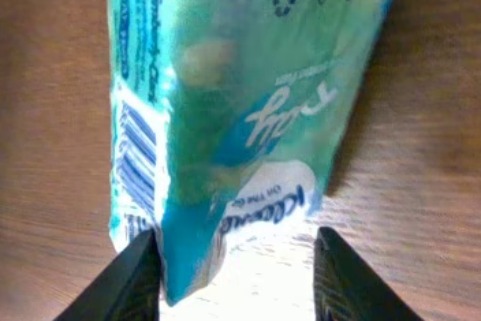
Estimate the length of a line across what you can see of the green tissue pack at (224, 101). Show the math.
Actual span ≈ 5.4 cm
Edges: (110, 101), (354, 101)
Apparent span = 354 - 110 = 244 px
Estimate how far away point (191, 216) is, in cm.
8.2
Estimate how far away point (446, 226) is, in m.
0.101
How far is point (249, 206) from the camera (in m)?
0.094
